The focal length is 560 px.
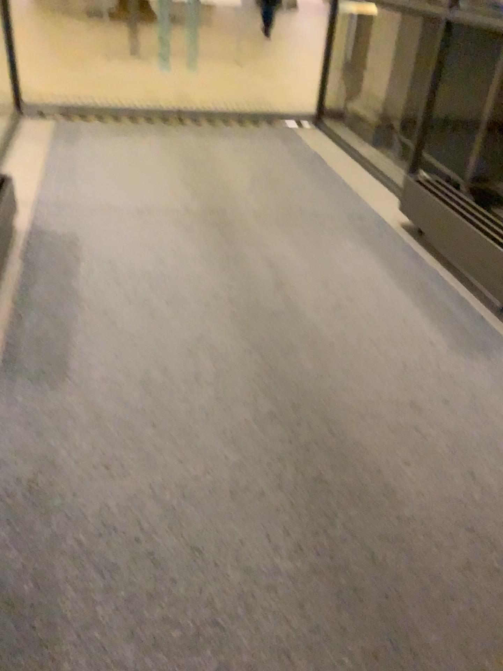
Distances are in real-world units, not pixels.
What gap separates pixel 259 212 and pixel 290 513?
7.78ft

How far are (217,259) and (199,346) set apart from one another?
813 mm

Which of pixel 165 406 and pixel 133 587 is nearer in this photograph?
pixel 133 587

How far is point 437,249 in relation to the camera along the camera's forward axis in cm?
315

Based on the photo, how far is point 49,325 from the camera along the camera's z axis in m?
2.36

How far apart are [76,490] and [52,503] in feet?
0.24

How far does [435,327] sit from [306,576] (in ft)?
4.73

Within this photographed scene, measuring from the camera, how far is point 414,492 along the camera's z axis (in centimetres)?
173

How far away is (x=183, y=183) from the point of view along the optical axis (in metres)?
3.98

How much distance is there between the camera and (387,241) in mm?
3342

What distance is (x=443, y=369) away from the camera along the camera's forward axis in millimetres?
2291

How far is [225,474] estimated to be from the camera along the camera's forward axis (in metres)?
1.74

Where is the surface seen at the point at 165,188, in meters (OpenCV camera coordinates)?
(-0.59, -0.96, 3.86)

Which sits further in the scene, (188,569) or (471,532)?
(471,532)

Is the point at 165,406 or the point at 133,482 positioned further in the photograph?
the point at 165,406

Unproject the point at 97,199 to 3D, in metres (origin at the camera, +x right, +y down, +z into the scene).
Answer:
(-0.99, -0.83, 3.60)

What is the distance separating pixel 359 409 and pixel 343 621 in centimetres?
81

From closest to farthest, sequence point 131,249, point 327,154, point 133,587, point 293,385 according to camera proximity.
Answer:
point 133,587, point 293,385, point 131,249, point 327,154

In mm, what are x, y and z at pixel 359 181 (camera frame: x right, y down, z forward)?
(843, -1145, 4332)

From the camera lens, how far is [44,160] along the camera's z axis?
4160 mm

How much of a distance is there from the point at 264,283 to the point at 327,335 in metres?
0.52

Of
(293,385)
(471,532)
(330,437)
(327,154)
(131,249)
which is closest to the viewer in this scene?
(471,532)

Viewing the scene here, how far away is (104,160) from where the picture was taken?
169 inches
